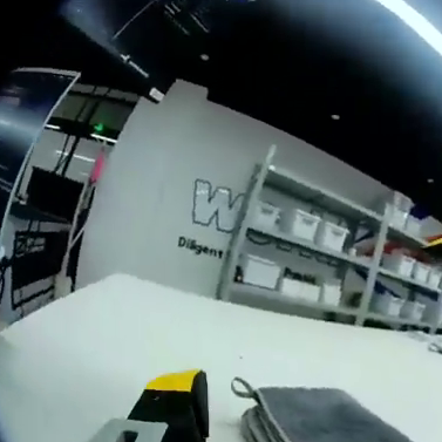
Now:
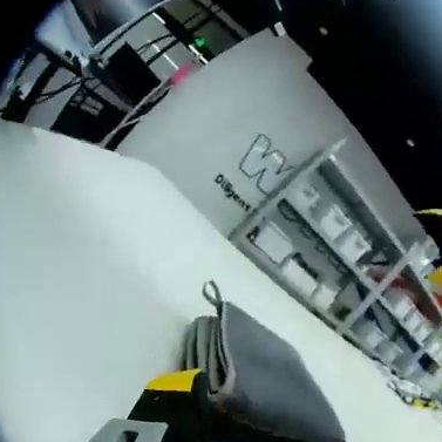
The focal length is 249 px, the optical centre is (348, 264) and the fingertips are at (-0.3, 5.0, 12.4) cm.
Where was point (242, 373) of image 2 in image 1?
out of view
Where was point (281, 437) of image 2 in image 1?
out of view
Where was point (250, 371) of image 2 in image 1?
out of view
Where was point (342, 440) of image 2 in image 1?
out of view
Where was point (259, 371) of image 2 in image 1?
[322, 438]
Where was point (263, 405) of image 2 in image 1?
out of view
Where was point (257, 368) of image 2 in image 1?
[319, 437]
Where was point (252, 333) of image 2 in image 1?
[299, 402]
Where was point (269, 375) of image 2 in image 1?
[332, 437]
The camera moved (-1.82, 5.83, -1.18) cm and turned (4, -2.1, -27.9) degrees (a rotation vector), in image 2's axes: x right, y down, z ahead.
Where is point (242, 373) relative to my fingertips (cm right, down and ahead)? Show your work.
In image 1: out of view, so can't triangulate
Estimated depth ≈ 17.6 cm
Right of the camera ≈ -8.6 cm
Down from the camera ≈ 8.9 cm
Offset = (right, down, depth) − fingertips = (-8.6, 8.9, 17.6) − (-0.3, 5.0, 12.4) = (-8.3, 3.9, 5.2) cm
Would the fingertips close on that exact spot? no
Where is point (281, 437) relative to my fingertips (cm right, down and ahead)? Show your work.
In image 1: out of view, so can't triangulate
Estimated depth ≈ 16.2 cm
Right of the camera ≈ -5.4 cm
Down from the camera ≈ 14.2 cm
Offset = (right, down, depth) − fingertips = (-5.4, 14.2, 16.2) − (-0.3, 5.0, 12.4) = (-5.1, 9.2, 3.8) cm
Would the fingertips close on that exact spot? no
